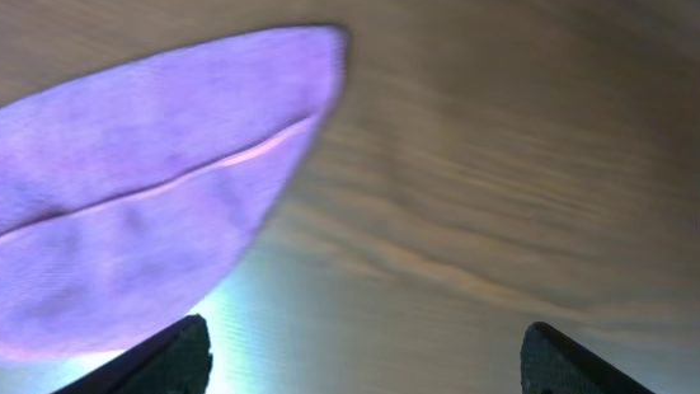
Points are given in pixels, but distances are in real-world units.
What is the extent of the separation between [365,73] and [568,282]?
201 mm

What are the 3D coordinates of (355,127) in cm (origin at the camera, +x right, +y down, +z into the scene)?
(0.4, -4.4, 26.3)

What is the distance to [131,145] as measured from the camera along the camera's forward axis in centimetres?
25.3

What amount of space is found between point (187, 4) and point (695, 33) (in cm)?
32.7

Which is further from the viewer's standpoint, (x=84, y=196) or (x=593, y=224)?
(x=593, y=224)

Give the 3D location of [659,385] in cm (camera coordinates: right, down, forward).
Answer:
(23.3, 14.2, 29.7)

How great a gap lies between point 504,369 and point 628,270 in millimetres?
113

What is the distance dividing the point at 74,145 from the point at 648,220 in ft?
1.25

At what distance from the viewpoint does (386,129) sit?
26.4 cm

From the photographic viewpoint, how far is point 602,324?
0.29 m

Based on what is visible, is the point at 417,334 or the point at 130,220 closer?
the point at 130,220

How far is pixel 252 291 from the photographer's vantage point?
0.895 feet

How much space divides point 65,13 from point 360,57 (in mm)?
174

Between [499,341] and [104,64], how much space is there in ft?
1.03

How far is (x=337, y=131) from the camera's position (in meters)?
0.26

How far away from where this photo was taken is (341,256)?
27.3 centimetres

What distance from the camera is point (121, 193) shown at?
25.7 cm

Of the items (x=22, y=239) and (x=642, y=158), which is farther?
(x=642, y=158)

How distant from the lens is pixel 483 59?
26.1cm

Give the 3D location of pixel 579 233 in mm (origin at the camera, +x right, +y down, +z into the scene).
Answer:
(160, 25, 279)

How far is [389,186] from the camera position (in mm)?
268
